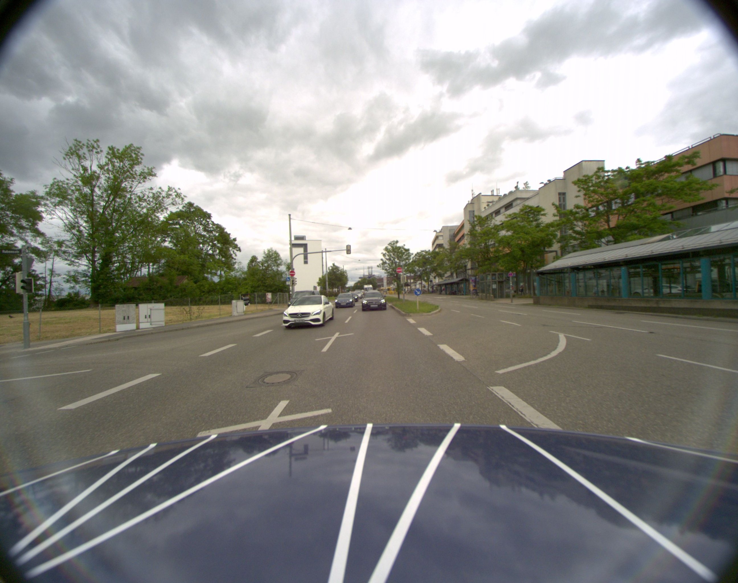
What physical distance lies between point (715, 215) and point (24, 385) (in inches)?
1707

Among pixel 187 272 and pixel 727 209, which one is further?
pixel 187 272

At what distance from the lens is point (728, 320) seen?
1067cm

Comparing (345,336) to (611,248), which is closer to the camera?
(345,336)

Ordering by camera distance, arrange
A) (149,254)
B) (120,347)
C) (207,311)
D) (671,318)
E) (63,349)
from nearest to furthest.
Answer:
(120,347) < (63,349) < (671,318) < (207,311) < (149,254)

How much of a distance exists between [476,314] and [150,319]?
18124 millimetres

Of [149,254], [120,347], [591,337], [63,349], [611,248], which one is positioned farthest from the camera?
[149,254]

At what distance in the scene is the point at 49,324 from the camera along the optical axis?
1581 centimetres

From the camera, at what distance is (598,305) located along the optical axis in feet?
55.8

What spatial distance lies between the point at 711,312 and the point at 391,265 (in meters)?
24.3

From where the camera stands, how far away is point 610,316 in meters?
12.3

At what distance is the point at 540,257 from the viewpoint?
3850cm

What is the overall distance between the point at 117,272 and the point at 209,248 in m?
17.9

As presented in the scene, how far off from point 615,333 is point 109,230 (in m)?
37.9

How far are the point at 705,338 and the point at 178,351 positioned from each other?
50.6 ft

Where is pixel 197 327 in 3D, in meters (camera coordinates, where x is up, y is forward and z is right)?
(-1.85, 14.30, -9.56)

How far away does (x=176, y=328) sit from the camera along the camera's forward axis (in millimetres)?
14224

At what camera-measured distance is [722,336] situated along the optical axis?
7.35 meters

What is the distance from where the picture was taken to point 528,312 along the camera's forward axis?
14600 millimetres

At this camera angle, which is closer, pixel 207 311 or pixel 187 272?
pixel 207 311

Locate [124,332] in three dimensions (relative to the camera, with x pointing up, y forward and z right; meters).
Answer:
(-2.05, 13.89, -13.16)

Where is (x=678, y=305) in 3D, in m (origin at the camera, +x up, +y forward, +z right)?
(-0.58, 13.38, 15.93)

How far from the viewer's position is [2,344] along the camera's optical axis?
12.1 meters
